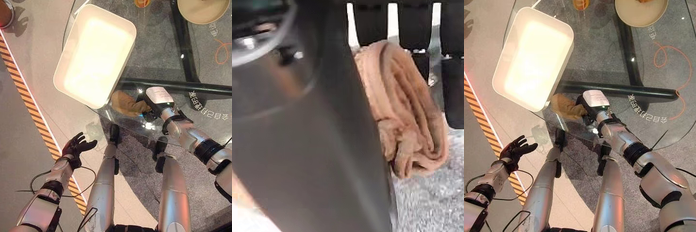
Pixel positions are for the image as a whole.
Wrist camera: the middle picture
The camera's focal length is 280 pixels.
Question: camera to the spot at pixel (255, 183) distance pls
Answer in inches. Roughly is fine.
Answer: 3 in.

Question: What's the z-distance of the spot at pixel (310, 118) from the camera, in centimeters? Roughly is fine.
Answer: 7 cm.

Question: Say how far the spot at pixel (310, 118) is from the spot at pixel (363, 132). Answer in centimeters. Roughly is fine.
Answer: 2 cm.

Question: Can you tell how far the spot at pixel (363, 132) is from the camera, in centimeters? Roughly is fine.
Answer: 8 cm.

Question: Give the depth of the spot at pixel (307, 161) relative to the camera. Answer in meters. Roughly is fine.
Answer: 0.07 m.

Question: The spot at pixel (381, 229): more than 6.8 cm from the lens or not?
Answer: Yes.

